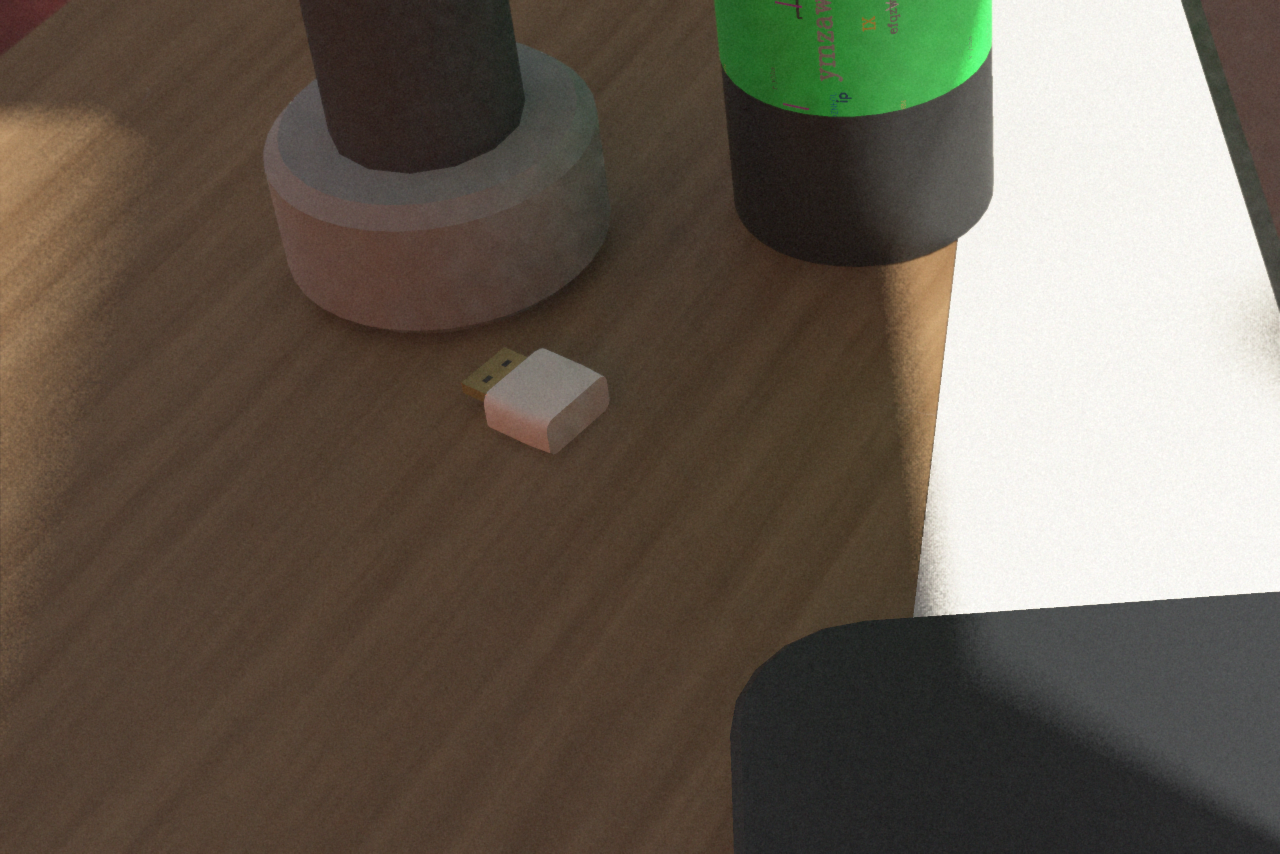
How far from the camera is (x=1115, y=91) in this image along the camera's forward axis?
1.905 ft

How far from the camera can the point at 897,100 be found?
51.1 cm

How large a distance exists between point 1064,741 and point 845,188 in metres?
0.155

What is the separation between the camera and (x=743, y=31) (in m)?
0.513

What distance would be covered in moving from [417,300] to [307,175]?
1.43 inches

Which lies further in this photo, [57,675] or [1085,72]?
[1085,72]

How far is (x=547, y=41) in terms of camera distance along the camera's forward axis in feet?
2.054

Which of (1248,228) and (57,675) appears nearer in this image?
(57,675)

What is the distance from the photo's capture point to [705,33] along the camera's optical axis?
621 millimetres

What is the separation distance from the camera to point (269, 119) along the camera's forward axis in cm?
61.2

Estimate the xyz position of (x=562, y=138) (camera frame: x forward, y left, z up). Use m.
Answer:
(0.529, 0.017, 0.063)

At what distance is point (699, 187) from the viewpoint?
1.870 feet

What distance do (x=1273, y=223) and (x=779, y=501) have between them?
180mm

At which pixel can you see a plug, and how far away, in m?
(538, 397), 0.502 m

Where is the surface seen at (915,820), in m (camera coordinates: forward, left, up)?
(0.406, -0.046, -0.066)

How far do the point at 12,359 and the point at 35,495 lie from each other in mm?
49

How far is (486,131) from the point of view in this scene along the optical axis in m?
0.524

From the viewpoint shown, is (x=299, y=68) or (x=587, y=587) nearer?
(x=587, y=587)
